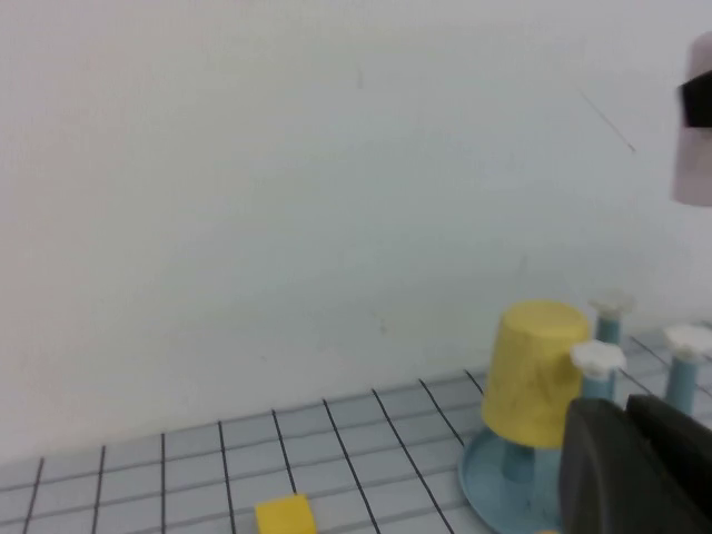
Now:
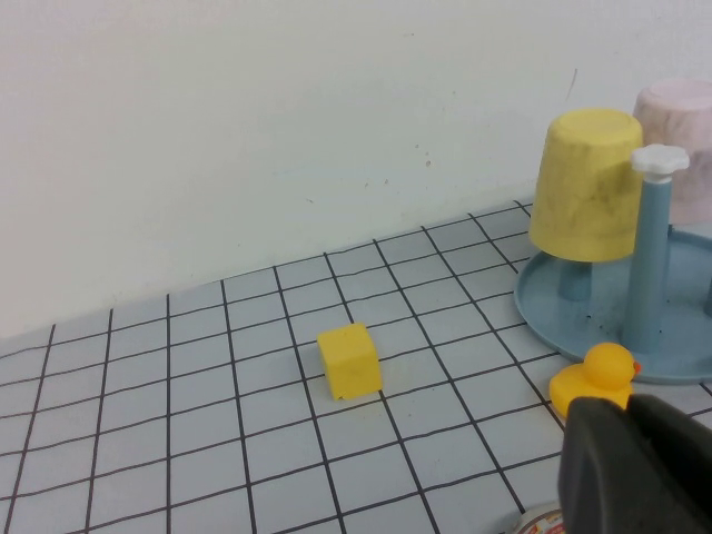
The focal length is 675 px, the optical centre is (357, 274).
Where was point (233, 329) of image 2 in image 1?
[167, 491]
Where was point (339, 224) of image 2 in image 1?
[291, 382]
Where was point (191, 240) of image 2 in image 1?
[138, 391]
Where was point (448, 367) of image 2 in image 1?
out of view
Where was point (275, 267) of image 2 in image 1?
[220, 423]
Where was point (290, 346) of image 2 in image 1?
[227, 514]
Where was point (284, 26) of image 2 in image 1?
[254, 196]
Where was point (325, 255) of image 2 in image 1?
[273, 413]
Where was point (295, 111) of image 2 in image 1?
[257, 272]
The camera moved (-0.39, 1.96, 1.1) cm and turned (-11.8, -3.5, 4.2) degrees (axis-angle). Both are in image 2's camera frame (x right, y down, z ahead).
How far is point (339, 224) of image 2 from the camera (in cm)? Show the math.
In image 1: (291, 382)
Lens distortion: small
Corrected for the turn = (291, 382) rotated by (11.8, 3.5, -4.2) degrees = (336, 245)
Disparity in y = 245 − 224 = 21 px
Pixels from centre = 245 − 274 = -29 px
Depth = (focal length × move down − pixels from centre × move ahead) ÷ disparity = (675 × 1.96 − (-29) × 1.1) ÷ 21 = (1323 − (-31.9)) ÷ 21 = 1354.9 ÷ 21 = 64.5 cm
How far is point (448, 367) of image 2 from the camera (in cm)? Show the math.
In image 1: out of view, so can't triangulate
Depth ≈ 48.1 cm
